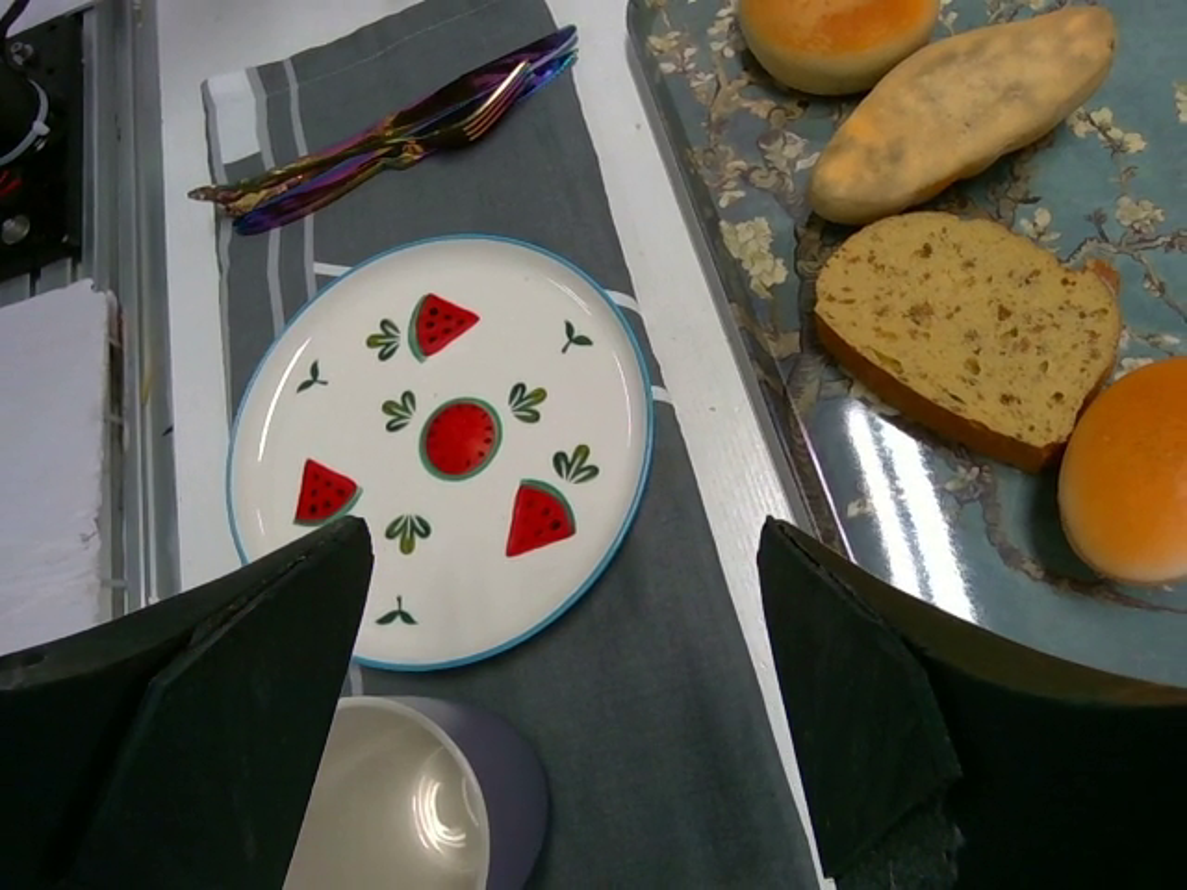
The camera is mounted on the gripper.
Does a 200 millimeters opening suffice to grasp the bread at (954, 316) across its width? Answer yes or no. yes
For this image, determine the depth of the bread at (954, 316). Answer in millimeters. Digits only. 285
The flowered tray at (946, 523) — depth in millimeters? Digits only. 287
